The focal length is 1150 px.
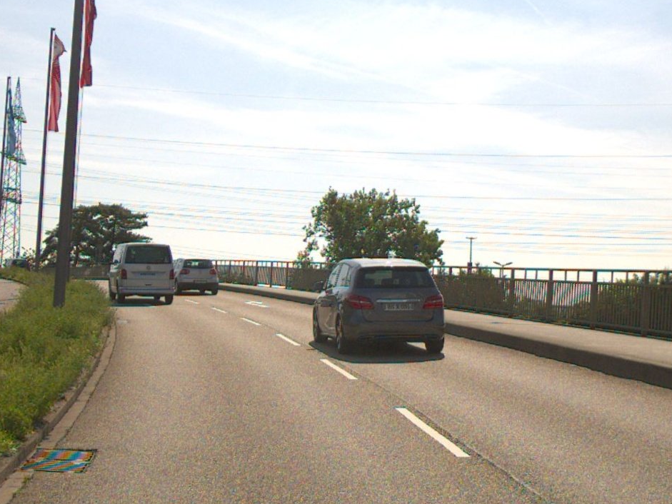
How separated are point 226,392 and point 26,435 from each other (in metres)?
4.54

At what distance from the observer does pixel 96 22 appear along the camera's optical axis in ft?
122

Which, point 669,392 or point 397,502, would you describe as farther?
point 669,392

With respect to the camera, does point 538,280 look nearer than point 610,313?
No

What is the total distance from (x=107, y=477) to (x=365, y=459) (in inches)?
82.3

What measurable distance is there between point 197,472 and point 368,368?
27.4 ft

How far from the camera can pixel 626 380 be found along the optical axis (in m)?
15.1

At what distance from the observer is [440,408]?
1229 centimetres

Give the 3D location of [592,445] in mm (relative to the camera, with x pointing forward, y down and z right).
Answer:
(9887, 1571, 2188)

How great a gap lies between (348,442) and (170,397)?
393 centimetres

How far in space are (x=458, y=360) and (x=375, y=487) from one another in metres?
10.2

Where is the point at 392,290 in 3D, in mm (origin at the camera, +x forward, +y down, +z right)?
(18210, 590, 884)

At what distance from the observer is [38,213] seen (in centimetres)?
5265

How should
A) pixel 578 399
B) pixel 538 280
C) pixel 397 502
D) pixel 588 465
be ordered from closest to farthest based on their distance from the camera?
pixel 397 502
pixel 588 465
pixel 578 399
pixel 538 280

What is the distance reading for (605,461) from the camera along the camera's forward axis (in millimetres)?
9079

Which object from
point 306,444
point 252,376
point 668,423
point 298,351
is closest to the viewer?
point 306,444

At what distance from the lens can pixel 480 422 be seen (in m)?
11.4

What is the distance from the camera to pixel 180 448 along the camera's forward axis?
9.67 meters

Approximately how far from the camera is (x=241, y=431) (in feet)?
35.3

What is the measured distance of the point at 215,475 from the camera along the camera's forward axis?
8437 mm

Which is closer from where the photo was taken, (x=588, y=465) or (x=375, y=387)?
(x=588, y=465)

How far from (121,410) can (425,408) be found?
324 cm

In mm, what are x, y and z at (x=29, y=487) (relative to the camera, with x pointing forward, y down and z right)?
(7980, 1572, -2141)
